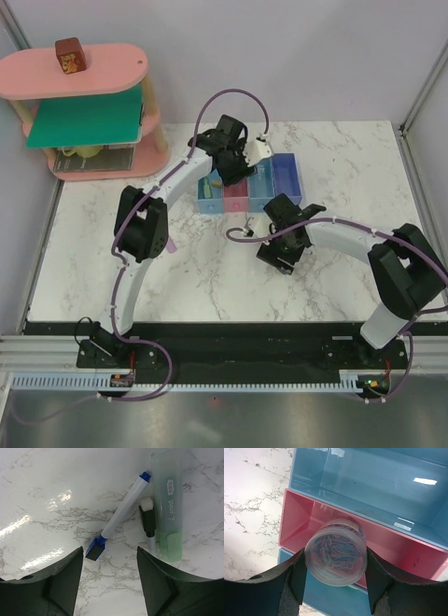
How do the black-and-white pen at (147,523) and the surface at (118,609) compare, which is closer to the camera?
the black-and-white pen at (147,523)
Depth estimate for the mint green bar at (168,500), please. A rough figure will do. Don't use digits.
one hundred fourteen millimetres
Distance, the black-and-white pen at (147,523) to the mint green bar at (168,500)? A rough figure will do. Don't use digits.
twenty-seven millimetres
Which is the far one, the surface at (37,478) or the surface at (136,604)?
the surface at (136,604)
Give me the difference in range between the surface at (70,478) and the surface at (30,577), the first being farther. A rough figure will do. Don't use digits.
forty millimetres
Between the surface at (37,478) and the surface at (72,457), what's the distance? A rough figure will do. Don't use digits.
thirty-five millimetres
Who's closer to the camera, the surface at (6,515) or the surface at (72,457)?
the surface at (72,457)
